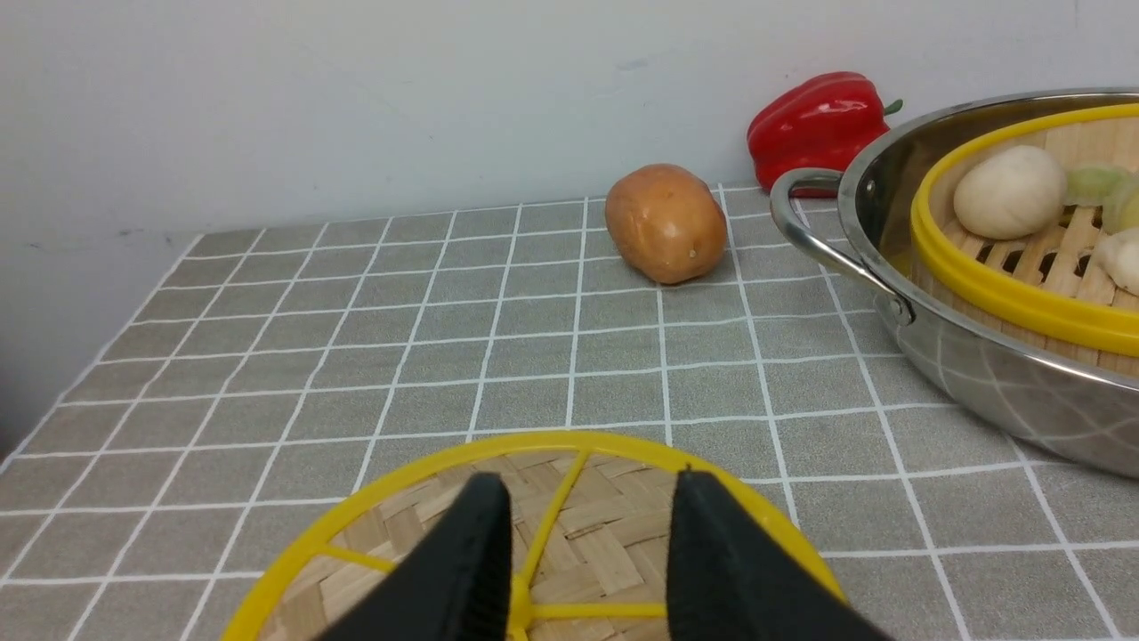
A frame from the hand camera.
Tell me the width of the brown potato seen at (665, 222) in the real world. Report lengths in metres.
That'd be about 0.060 metres.
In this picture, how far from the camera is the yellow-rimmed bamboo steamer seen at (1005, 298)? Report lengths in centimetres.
Somewhere near 30.0 centimetres.
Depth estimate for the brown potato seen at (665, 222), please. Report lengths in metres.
Close to 0.431 metres.
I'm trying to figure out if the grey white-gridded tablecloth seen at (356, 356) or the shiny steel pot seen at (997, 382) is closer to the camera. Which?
the shiny steel pot
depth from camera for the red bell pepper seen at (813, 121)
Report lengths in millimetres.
About 485 millimetres.
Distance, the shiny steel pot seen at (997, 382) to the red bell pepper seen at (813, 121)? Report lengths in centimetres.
I'd say 24.1 centimetres.
